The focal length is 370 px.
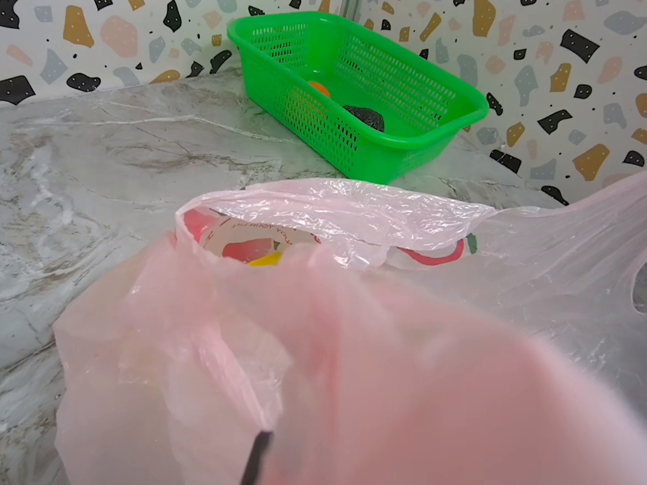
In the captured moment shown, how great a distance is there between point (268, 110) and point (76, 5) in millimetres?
299

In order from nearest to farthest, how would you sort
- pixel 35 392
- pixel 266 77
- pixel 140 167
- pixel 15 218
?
pixel 35 392 < pixel 15 218 < pixel 140 167 < pixel 266 77

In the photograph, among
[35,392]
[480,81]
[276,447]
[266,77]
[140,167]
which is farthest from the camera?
[480,81]

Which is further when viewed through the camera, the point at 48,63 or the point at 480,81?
the point at 480,81

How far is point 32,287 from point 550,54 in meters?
0.775

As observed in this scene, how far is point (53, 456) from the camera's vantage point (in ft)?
0.762

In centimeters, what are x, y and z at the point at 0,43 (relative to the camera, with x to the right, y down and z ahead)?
(-42.9, -24.9, 44.5)

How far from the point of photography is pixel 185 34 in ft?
2.025

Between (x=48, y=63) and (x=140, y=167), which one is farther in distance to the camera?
(x=48, y=63)

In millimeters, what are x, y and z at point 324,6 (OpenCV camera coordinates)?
(-3, -477, 804)

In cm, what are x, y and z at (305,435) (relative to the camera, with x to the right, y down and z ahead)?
(-0.8, 6.8, 14.0)

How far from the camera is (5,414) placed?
23.8 cm

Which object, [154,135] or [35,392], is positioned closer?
[35,392]

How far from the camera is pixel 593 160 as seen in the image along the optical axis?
0.645 metres

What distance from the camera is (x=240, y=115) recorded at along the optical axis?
1.874 ft

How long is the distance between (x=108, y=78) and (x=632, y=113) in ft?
2.630

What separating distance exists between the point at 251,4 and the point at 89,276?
0.570 m

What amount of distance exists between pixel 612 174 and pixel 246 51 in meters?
0.594

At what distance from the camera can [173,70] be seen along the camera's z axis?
63.7 centimetres

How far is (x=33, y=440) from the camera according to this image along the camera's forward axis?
9.23 inches

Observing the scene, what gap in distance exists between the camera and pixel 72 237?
1.138ft

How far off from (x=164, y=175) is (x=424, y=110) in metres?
0.442

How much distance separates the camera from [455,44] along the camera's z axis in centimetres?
73.2
